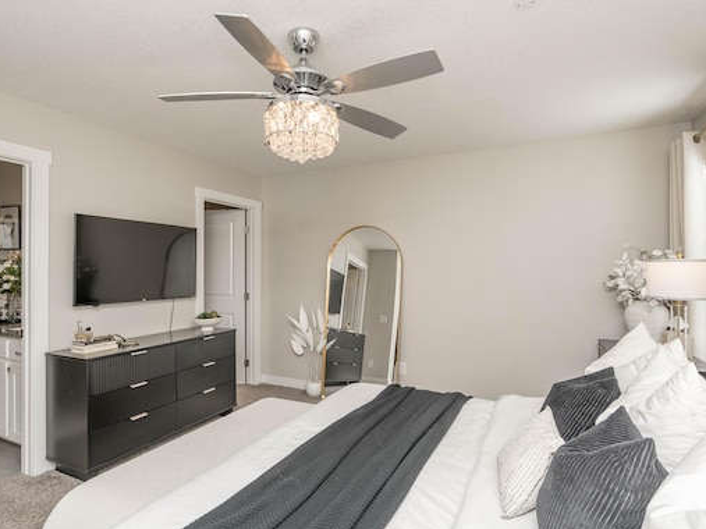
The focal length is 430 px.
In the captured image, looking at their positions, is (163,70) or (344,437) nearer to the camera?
(344,437)

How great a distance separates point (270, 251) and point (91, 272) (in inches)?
87.5

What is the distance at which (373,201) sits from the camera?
4.53 meters

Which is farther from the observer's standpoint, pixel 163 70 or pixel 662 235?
pixel 662 235

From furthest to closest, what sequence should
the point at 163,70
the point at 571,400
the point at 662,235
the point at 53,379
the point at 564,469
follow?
1. the point at 662,235
2. the point at 53,379
3. the point at 163,70
4. the point at 571,400
5. the point at 564,469

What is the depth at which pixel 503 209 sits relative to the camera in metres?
4.02

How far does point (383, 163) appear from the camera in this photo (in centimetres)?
447

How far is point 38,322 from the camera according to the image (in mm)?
2792

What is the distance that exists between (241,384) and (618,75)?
4.51 meters

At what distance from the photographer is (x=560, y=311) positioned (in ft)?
12.6

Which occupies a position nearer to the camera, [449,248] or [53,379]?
[53,379]

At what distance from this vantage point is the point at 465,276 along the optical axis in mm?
4158

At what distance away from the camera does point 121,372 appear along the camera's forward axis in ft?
9.54

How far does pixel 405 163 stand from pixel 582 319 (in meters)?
2.15

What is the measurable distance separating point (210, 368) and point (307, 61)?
2.74 m

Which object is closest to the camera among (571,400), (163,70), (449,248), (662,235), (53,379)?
(571,400)

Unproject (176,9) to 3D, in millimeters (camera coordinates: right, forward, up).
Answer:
(-768, 1772, 1108)

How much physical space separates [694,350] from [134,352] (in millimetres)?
3903

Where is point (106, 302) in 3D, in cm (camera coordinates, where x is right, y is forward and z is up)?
(-188, 315, -29)

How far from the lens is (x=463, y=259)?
13.7 feet

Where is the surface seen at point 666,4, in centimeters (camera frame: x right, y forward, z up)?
(133, 187, 111)

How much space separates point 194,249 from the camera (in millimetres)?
4000

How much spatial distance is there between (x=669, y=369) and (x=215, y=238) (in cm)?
442
